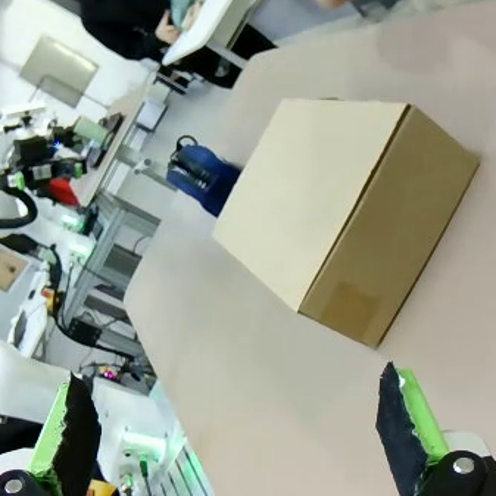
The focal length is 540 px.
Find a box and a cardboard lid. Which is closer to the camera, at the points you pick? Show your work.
Box: at (346, 197), depth ≈ 41.2 cm
Cardboard lid: at (296, 192), depth ≈ 48.8 cm
Comparison: 41.2 < 48.8
Closer: box
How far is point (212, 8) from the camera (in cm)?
183.6
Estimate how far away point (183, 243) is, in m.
0.972
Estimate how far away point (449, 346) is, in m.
0.365
